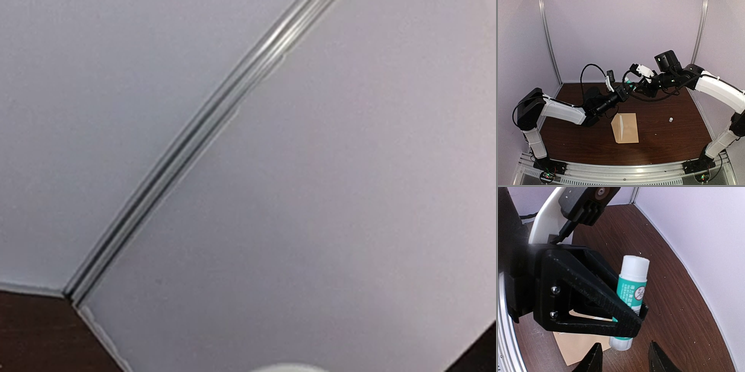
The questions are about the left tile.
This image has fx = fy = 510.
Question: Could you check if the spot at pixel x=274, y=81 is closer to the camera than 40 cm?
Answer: no

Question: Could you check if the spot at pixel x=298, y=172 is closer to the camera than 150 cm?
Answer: yes

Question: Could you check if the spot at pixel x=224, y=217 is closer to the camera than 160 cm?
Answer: yes

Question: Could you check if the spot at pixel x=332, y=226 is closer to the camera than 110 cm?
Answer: yes

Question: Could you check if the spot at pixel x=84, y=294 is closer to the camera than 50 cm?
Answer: no

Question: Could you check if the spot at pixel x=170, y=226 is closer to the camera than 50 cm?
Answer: no

